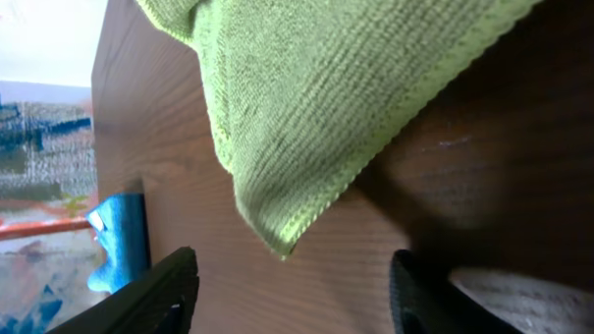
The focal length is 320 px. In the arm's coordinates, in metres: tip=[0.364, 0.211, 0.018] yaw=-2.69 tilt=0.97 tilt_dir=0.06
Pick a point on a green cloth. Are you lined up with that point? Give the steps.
Green cloth: at (330, 55)
Going straight down, the gripper lands at: (357, 250)
Gap right in the picture ≈ 0.017 m (as if seen from straight overhead; perspective puts the point's pixel left of the landing spot)
Gap up in the picture ≈ 0.061 m
Picture right, in the arm's axes = (cos(yaw), sin(yaw)) = (cos(-2.69), sin(-2.69)) = (-0.900, -0.436)
Picture up, in the arm's axes = (-sin(yaw), cos(yaw)) = (0.436, -0.900)
Move = gap right × picture right + gap up × picture up = 0.017 × (-0.900, -0.436) + 0.061 × (0.436, -0.900) = (0.011, -0.062) m
Target = tip + move = (0.364, 0.211) + (0.011, -0.062) = (0.375, 0.149) m
Distance to move = √(0.011² + (-0.062)²) = 0.063 m
Lined up (within 0.02 m)? 0.063 ≥ 0.02, so no
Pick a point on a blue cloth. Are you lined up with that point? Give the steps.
Blue cloth: at (116, 217)
Going straight down, the gripper lands at: (357, 250)
Gap right in the picture ≈ -0.329 m
Gap up in the picture ≈ -0.064 m (as if seen from straight overhead; perspective puts the point's pixel above the landing spot)
Picture right, in the arm's axes = (cos(yaw), sin(yaw)) = (cos(-2.69), sin(-2.69)) = (-0.900, -0.436)
Picture up, in the arm's axes = (-sin(yaw), cos(yaw)) = (0.436, -0.900)
Move = gap right × picture right + gap up × picture up = -0.329 × (-0.900, -0.436) + (-0.064) × (0.436, -0.900) = (0.268, 0.201) m
Target = tip + move = (0.364, 0.211) + (0.268, 0.201) = (0.632, 0.412) m
Distance to move = √(0.268² + 0.201²) = 0.335 m
Lined up (within 0.02 m)? 0.335 ≥ 0.02, so no
